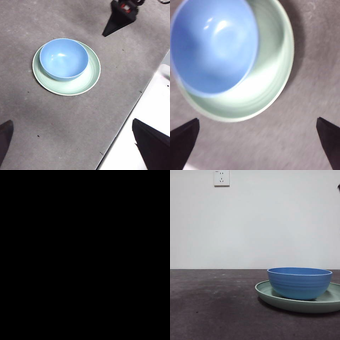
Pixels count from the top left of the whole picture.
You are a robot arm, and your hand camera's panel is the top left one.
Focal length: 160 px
Measured left/right from the fingertips, the bowl at (64, 58) sits 1.2 inches left.
Looking down the gripper's axis, the fingertips are behind the bowl at (64, 58) by 15.5 inches.
